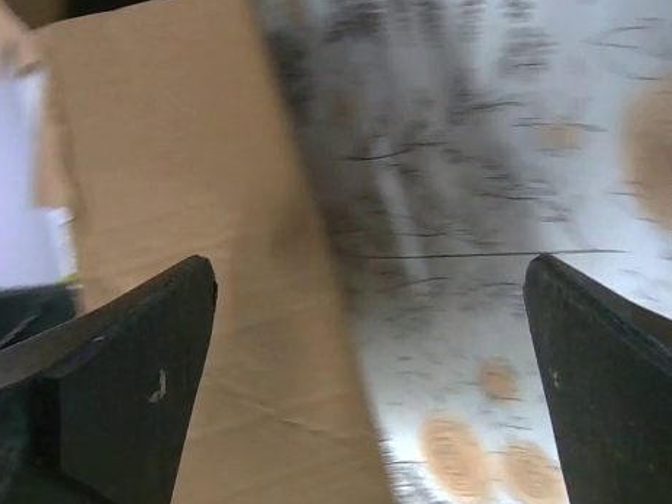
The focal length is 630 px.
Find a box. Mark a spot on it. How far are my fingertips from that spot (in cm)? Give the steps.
Where the fingertips would meet: pixel (369, 264), depth ≈ 14.9 cm
Box: pixel (169, 154), depth ≈ 16.8 cm
Ahead = object depth - fingertip depth = 16.8 - 14.9 = 1.9 cm
Right of the fingertips ≈ -5.4 cm
Down from the fingertips ≈ -2.7 cm
Distance = √(ahead² + right² + down²) = √(1.9² + (-5.4)² + (-2.7)²) = 6.3 cm
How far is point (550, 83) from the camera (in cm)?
20.0
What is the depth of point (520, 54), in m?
0.206
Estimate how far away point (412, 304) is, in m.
0.273
